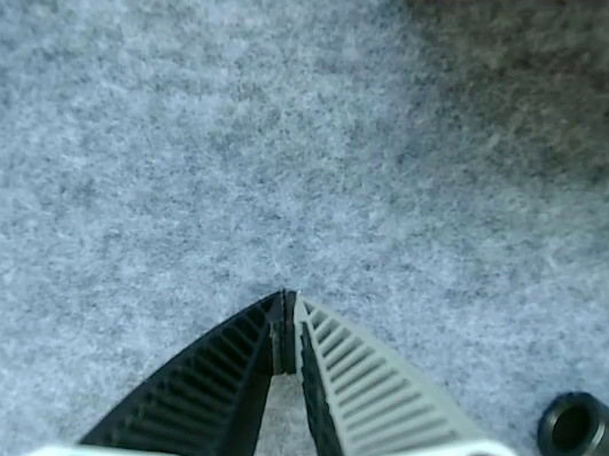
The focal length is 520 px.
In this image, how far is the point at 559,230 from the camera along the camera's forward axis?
0.103 metres

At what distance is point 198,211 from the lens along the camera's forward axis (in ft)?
0.339

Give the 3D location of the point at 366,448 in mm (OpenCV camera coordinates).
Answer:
(9, 32, 76)

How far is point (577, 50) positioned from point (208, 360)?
87 millimetres

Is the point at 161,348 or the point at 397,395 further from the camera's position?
the point at 161,348

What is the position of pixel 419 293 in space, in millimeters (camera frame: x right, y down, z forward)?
(24, 14, 108)

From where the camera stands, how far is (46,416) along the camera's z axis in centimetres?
11.8

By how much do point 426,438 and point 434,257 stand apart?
3.9 cm

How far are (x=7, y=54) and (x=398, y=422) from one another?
93 millimetres

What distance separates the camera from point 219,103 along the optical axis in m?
0.097

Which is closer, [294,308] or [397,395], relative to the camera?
[397,395]

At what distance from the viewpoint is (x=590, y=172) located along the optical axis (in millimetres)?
100

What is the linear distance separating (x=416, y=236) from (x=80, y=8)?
7.5 cm

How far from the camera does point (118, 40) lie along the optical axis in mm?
94

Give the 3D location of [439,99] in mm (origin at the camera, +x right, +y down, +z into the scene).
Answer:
(25, -24, 96)

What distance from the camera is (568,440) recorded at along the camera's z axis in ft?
0.358

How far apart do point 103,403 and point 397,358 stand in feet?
0.222

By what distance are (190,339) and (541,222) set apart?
76mm

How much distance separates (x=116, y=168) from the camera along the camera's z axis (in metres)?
0.101

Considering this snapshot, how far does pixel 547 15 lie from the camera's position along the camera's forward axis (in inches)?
3.63

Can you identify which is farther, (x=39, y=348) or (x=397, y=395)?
(x=39, y=348)
